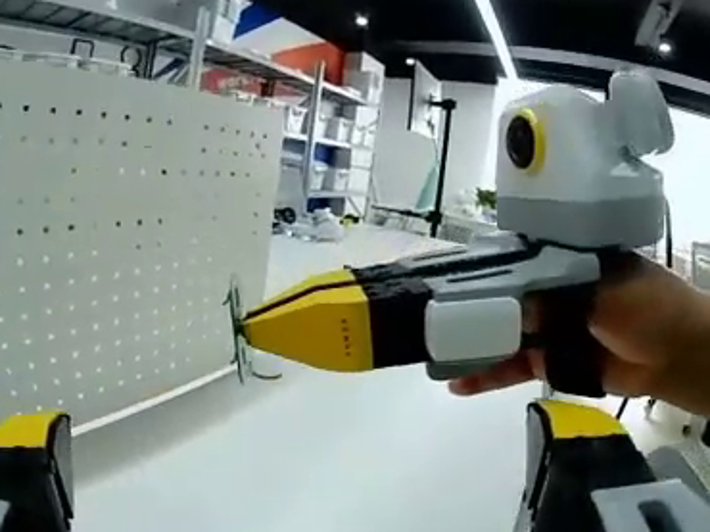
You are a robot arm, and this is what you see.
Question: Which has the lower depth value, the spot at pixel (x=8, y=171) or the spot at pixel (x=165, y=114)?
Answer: spot at pixel (x=8, y=171)

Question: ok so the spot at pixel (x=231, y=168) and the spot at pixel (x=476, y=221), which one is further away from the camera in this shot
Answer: spot at pixel (x=476, y=221)

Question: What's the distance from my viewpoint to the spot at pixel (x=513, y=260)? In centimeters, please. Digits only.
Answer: 16

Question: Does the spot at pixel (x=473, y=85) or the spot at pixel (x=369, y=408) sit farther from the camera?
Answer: spot at pixel (x=473, y=85)

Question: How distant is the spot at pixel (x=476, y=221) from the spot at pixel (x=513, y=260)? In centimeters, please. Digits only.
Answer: 332

